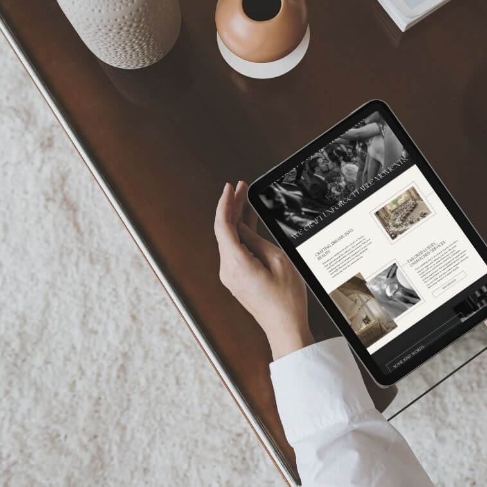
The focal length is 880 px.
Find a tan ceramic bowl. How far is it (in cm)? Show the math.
Position in the image: (261, 17)
Endpoints: (216, 8), (306, 25)
Apparent size = √((306 − 216)² + (25 − 8)²) = 92 px
Real size ≈ 9.5 cm
Depth = focal length × real size ÷ apparent size = 880 × 9.5 ÷ 92 = 90.9 cm
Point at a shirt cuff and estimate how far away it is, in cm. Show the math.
Position in the image: (318, 388)
Endpoints: (283, 428), (350, 352)
Apparent size = √((350 − 283)² + (428 − 352)²) = 101 px
Real size ≈ 10.5 cm
Depth = focal length × real size ÷ apparent size = 880 × 10.5 ÷ 101 = 91.5 cm
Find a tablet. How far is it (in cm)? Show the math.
Position in the image: (381, 243)
Endpoints: (312, 142), (451, 341)
Apparent size = √((451 − 312)² + (341 − 142)²) = 243 px
Real size ≈ 25.3 cm
Depth = focal length × real size ÷ apparent size = 880 × 25.3 ÷ 243 = 91.6 cm
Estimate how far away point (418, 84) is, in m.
1.013
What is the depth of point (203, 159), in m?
0.993
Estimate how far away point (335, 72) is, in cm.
101.2
